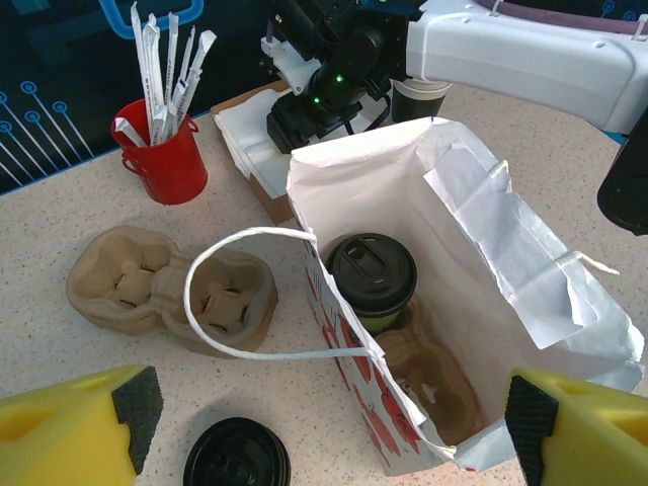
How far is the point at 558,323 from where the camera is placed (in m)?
0.234

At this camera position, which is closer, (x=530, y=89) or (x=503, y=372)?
(x=530, y=89)

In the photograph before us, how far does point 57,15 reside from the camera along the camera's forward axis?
48.0 centimetres

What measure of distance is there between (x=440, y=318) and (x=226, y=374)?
24.6 cm

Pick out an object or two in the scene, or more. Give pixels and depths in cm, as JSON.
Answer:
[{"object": "carrier", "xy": [446, 377], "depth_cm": 40.4}, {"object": "paper bag", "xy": [527, 262], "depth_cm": 25.0}]

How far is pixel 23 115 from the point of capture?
21.12 inches

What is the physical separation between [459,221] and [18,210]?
0.606 meters

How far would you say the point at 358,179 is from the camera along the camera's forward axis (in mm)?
330

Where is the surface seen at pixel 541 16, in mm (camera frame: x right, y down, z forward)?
(165, -172, 296)

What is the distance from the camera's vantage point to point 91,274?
16.68 inches

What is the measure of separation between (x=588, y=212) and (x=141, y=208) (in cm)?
64.8

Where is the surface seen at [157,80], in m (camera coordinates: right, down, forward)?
(-0.212, -0.206, 0.497)

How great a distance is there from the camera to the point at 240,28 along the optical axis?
62.2 cm

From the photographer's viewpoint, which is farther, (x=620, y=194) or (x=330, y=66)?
(x=330, y=66)

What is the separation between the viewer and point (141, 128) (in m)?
0.533

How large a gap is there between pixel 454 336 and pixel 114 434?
0.375 metres

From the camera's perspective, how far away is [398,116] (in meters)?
0.604

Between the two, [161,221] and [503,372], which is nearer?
[503,372]
